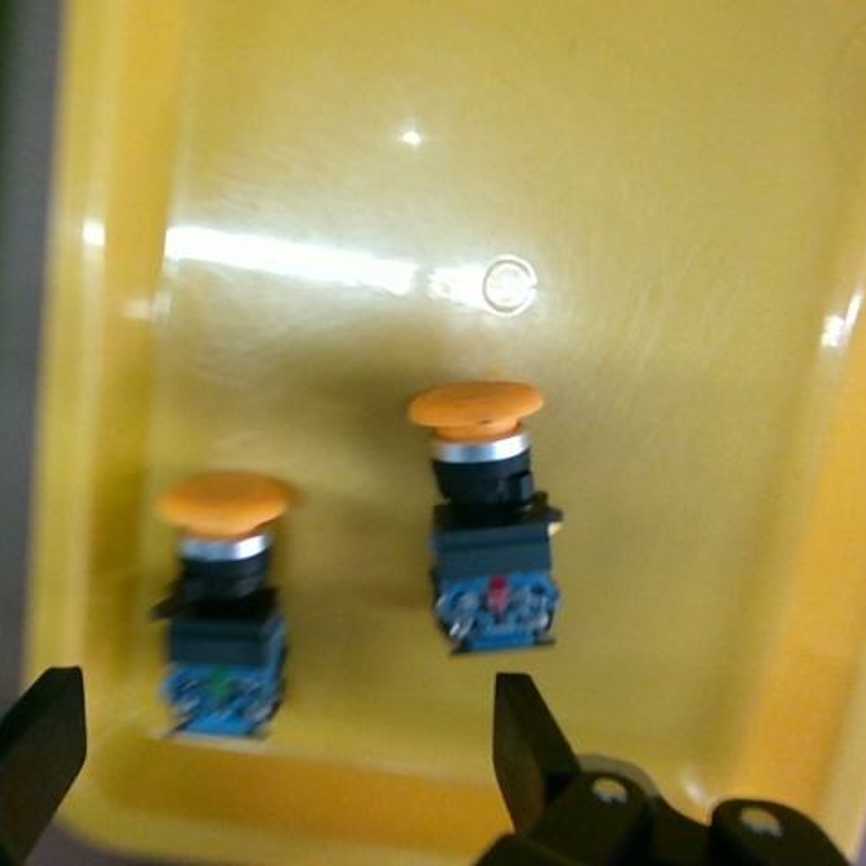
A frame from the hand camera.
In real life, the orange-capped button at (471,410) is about 1.5 inches long.
